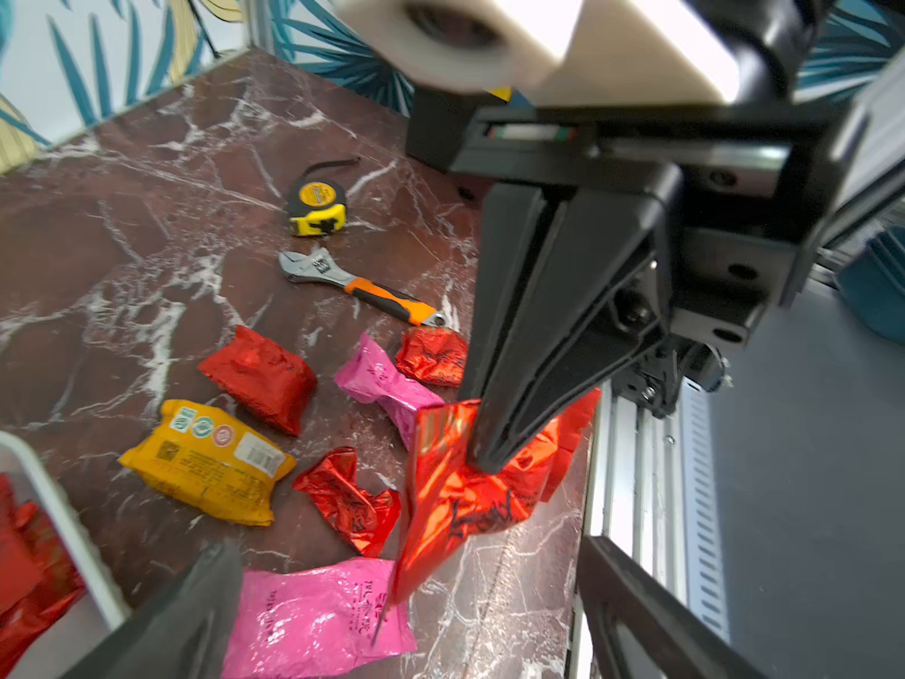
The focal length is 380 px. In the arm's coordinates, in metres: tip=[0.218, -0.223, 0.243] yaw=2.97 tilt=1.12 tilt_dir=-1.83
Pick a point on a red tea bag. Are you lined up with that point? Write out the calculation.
Red tea bag: pixel (461, 500)
Where the gripper would land if lowered vertically: (398, 562)
Gap right in the image: about 0.018 m
Gap up in the image: about 0.015 m
Image right, in the arm's axes = (cos(yaw), sin(yaw)) = (cos(2.97), sin(2.97)) = (-0.985, 0.171)
Image up, in the arm's axes = (-sin(yaw), cos(yaw)) = (-0.171, -0.985)
Move = gap right * image right + gap up * image up = 0.018 * (-0.985, 0.171) + 0.015 * (-0.171, -0.985) = (-0.020, -0.012) m
Target = tip + move = (0.218, -0.223) + (-0.020, -0.012) = (0.198, -0.235) m
Length of the move = sqrt((-0.020)^2 + (-0.012)^2) = 0.023 m
Lined up (within 0.02 m)? 0.023 >= 0.02, so no
